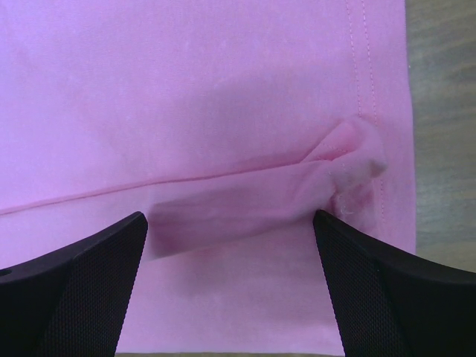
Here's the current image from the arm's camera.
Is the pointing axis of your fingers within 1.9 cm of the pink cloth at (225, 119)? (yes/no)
no
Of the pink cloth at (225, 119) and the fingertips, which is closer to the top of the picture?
the pink cloth at (225, 119)
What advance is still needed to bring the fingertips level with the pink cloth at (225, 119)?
0.04 m
